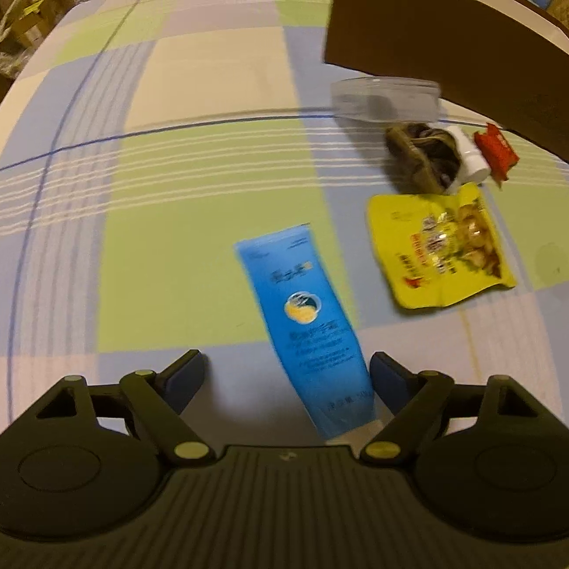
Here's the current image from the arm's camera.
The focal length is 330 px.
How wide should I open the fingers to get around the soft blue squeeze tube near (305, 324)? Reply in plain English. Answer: Maybe 4.1 cm.
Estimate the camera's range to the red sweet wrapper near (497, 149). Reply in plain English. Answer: Depth: 21.9 cm.
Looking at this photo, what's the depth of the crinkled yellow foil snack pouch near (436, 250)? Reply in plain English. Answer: 18.9 cm, roughly.
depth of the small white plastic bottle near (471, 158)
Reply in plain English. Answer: Somewhere near 21.0 cm.
